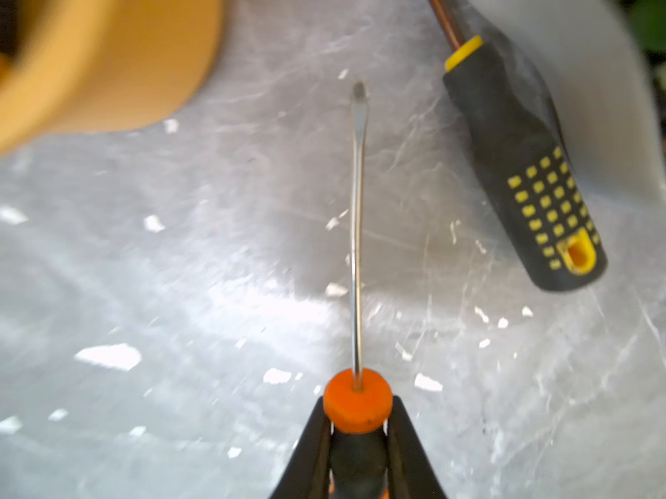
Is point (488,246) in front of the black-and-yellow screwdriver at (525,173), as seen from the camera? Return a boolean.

false

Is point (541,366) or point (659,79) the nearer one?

point (659,79)

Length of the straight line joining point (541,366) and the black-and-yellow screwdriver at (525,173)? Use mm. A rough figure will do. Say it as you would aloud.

one hundred fourteen millimetres

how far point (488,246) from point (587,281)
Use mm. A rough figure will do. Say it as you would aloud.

thirty-eight millimetres

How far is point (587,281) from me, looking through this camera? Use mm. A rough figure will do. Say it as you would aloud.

one hundred one millimetres

